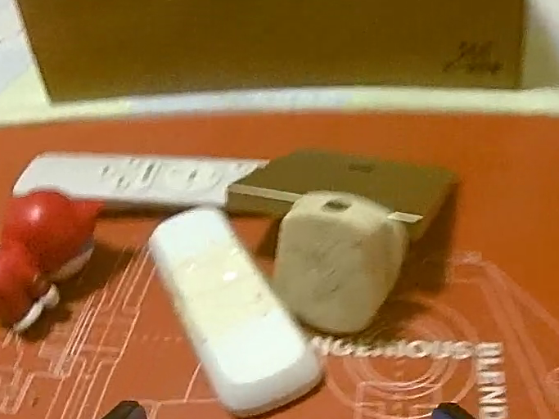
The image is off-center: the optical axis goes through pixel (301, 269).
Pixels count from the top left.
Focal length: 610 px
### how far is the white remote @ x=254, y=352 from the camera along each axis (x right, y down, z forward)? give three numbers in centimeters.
-1.3, 3.1, 22.0

